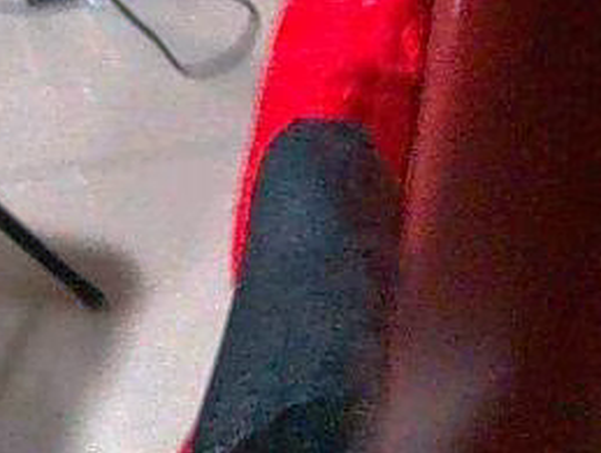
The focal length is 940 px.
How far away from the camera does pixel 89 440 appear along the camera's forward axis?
2.995 feet

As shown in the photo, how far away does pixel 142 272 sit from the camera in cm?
102.3

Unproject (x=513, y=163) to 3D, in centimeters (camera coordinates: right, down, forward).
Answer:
(1.8, -0.5, 7.8)

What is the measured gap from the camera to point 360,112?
0.355 feet

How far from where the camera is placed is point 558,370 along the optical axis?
79mm

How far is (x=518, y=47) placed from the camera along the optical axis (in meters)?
0.076

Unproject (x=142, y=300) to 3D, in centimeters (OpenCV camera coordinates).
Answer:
(-16.5, 7.5, 100.4)

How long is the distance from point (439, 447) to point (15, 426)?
925 mm

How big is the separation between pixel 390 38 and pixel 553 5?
0.112ft

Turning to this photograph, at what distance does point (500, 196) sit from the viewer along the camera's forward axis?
0.258ft

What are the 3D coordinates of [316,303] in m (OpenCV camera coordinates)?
(0.001, 0.006, 0.074)

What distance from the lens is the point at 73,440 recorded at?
0.921 metres

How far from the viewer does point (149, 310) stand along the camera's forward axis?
99.2 cm

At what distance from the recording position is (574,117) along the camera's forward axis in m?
0.076
